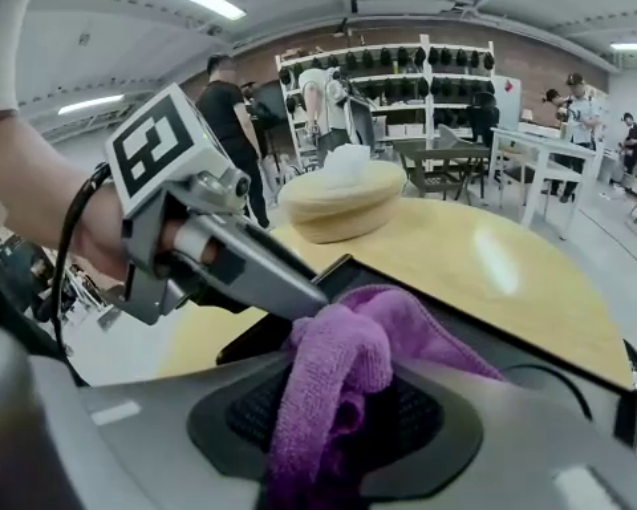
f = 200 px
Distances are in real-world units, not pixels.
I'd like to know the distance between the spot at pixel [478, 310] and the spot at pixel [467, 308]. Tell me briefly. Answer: roughly 13 millimeters
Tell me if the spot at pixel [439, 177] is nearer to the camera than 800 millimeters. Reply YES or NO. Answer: NO
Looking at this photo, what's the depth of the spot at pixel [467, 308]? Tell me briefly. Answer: Roughly 189 millimeters.
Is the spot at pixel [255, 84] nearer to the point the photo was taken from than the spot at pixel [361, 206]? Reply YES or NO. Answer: NO
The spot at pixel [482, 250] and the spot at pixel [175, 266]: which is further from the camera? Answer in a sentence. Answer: The spot at pixel [482, 250] lies farther out.
